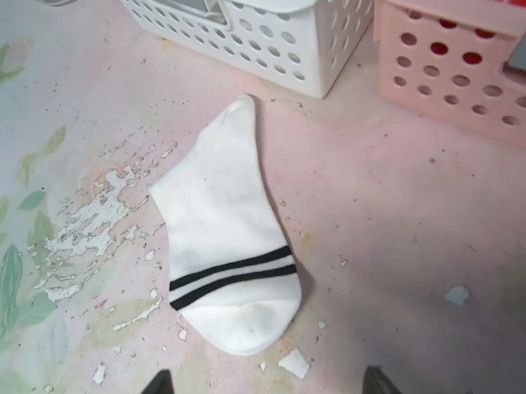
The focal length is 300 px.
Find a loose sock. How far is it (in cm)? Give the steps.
Position in the image: (226, 227)
Opposite edges: (196, 140), (250, 355)
Span in the image = √((250 − 196)² + (355 − 140)²) = 222 px
True span ≈ 14.1 cm
Distance from the camera = focal length × true span ÷ span in the image = 300 × 14.1 ÷ 222 = 19.1 cm
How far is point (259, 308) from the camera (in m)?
0.182
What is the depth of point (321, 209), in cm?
19.5
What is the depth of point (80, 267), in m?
0.228
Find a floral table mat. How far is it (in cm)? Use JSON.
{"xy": [477, 255], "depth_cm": 16.5}
